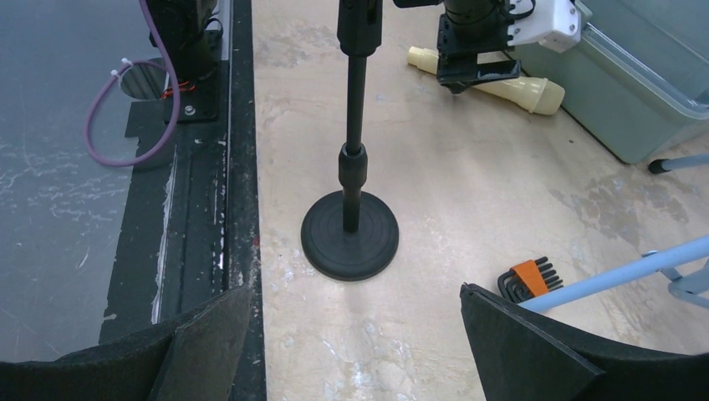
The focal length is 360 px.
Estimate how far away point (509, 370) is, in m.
0.099
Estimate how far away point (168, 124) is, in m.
0.453
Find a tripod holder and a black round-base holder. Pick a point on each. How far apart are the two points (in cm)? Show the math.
Tripod holder: at (350, 227), depth ≈ 38.8 cm
Black round-base holder: at (348, 255), depth ≈ 38.7 cm
Difference across the image ≈ 2.9 cm
Depth difference = 38.8 − 38.7 = 0.1 cm
Total distance = √(difference across the image² + depth difference²) = √(2.9² + 0.1²) = 2.9 cm
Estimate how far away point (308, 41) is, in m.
0.602
